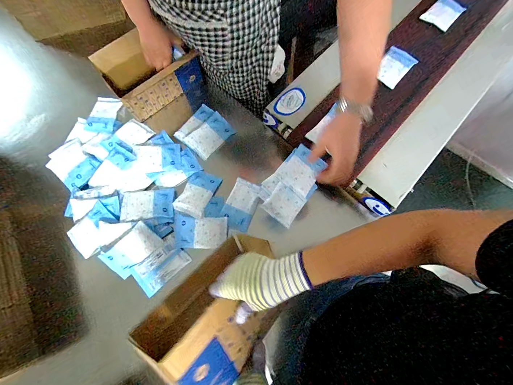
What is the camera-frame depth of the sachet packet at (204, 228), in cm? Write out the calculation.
Edge pixels: (174, 229), (227, 234)
Real size across the view ≈ 14.1 cm
Size in the image = √((227 - 174)² + (234 - 229)²) = 53 px
Focal length ≈ 240 px
Distance = focal length · real size / size in the image = 240 · 14.1 / 53 = 63.8 cm
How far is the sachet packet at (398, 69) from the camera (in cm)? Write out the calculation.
Edge pixels: (406, 52), (381, 83)
Real size across the view ≈ 11.6 cm
Size in the image = √((406 - 381)² + (83 - 52)²) = 40 px
Distance = focal length · real size / size in the image = 240 · 11.6 / 40 = 69.6 cm
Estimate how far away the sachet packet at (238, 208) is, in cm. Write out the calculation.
Edge pixels: (250, 182), (230, 230)
Real size across the view ≈ 14.0 cm
Size in the image = √((250 - 230)² + (230 - 182)²) = 52 px
Distance = focal length · real size / size in the image = 240 · 14.0 / 52 = 64.6 cm
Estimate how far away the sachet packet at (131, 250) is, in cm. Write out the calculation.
Edge pixels: (110, 269), (152, 231)
Real size across the view ≈ 14.4 cm
Size in the image = √((152 - 110)² + (269 - 231)²) = 57 px
Distance = focal length · real size / size in the image = 240 · 14.4 / 57 = 60.6 cm
